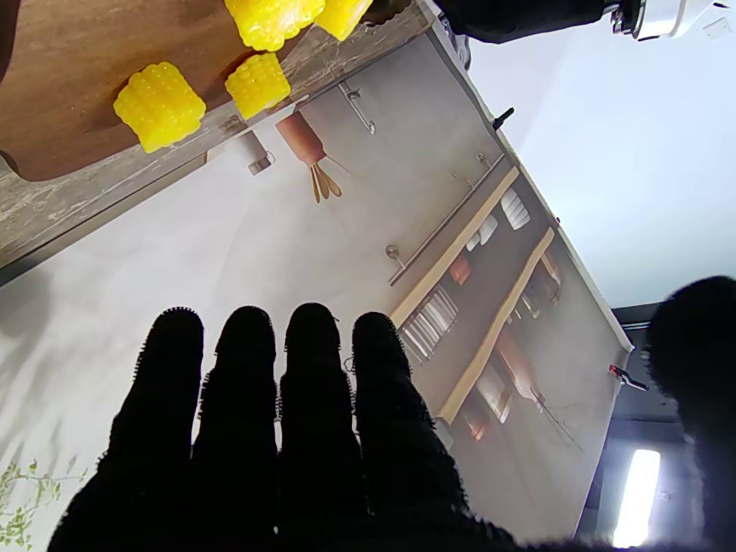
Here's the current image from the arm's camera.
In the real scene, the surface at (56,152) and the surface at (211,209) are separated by 43.8 centimetres, point to point.
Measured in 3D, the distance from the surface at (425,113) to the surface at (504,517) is 93.2 centimetres.
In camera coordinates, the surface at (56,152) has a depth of 24.0 centimetres.
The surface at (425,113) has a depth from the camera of 104.9 centimetres.
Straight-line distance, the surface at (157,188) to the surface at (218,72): 35.2 centimetres.
